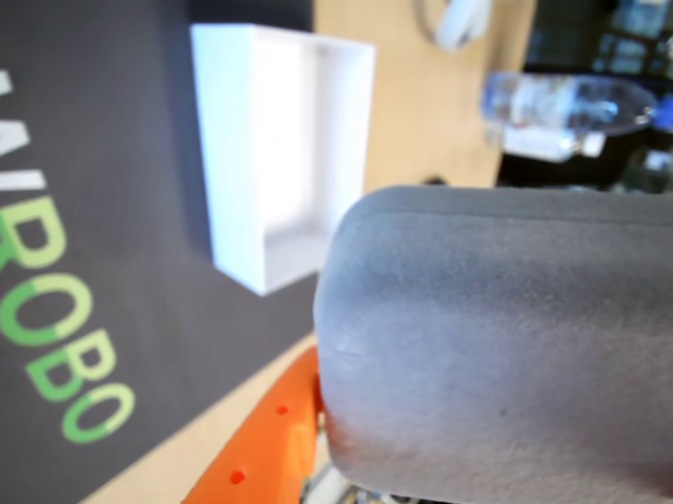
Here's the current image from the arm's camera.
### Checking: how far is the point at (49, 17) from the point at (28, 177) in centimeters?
Approximately 10.0 cm.

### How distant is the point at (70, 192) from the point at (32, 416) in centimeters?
Approximately 19.4 cm.

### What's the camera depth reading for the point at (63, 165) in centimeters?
Approximately 17.7 cm.

